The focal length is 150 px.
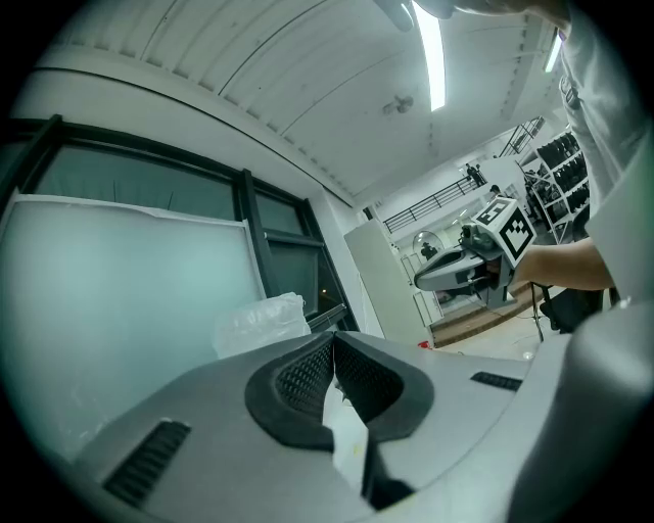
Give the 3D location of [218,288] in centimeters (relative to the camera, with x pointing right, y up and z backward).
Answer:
(-63.0, -16.7, -76.3)

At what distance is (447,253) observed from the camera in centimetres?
23.4

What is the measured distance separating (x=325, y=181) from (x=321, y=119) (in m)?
0.84

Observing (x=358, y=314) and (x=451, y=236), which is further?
(x=451, y=236)

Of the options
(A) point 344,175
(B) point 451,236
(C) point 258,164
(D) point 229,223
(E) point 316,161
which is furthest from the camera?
(B) point 451,236

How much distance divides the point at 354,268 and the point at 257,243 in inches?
40.64

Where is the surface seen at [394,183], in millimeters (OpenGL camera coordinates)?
(1180, 1365, -2485)

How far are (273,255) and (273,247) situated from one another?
7.0 cm

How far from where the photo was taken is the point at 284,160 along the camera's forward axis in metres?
1.34

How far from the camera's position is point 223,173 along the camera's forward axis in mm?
1073

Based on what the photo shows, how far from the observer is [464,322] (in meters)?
1.74

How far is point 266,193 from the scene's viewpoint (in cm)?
152.7

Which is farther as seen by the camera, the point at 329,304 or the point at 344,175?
the point at 344,175

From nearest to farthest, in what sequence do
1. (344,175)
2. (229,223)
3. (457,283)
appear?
(457,283)
(229,223)
(344,175)

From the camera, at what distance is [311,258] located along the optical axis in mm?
1767

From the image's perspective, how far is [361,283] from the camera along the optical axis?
5.362 ft

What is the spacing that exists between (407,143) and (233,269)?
8.998ft

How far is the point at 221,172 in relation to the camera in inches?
41.55

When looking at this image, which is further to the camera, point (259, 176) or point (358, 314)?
point (358, 314)

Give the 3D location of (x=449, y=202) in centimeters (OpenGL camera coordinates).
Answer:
(366.2, 173.2, -386.9)

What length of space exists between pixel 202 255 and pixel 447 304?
338.8 cm

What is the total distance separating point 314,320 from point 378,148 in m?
2.33

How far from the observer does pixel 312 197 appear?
6.478 feet
